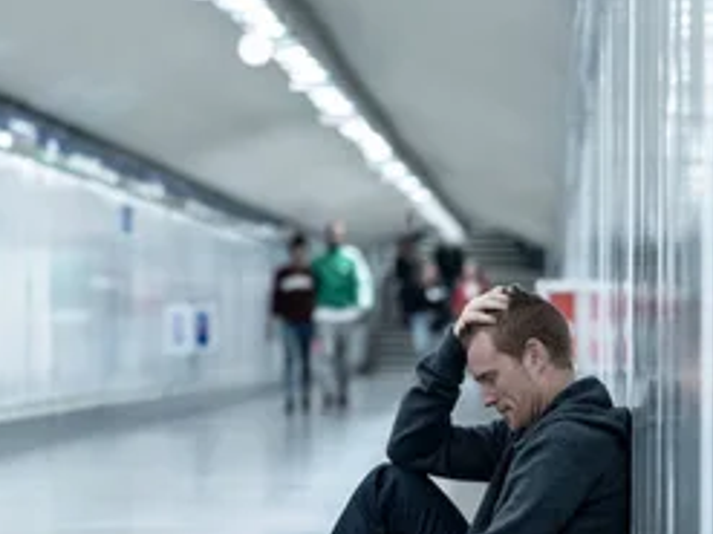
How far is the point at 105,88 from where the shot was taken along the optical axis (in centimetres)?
2820

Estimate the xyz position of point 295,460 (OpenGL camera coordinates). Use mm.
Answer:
(-486, -1551, -21683)

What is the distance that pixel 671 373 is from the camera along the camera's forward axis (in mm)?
6262

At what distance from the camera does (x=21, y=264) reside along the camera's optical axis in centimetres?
2914

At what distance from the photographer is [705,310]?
5100 mm

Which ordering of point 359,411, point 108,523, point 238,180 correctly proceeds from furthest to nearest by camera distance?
point 238,180 → point 359,411 → point 108,523

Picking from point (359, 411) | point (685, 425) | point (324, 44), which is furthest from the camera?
point (359, 411)

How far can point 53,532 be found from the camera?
14.2 meters

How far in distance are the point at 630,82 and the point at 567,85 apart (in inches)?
649

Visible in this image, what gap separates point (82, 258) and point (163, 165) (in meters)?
5.92

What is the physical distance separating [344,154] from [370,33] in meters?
14.6

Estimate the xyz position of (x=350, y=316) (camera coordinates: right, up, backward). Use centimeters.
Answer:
(-7, -58, -3220)

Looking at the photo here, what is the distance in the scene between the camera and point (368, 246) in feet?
227

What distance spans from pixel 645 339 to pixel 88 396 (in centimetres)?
2582

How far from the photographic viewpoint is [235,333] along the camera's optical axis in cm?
4996

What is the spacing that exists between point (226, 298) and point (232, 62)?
21606mm

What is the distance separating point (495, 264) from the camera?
2867 inches

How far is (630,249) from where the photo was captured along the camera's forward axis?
30.9 ft

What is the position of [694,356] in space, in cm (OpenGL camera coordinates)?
(68, -18, -546)

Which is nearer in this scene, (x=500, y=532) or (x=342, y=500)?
(x=500, y=532)

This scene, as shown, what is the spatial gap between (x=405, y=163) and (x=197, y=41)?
16.5 metres

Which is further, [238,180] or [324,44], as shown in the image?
[238,180]

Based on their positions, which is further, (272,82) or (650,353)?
(272,82)
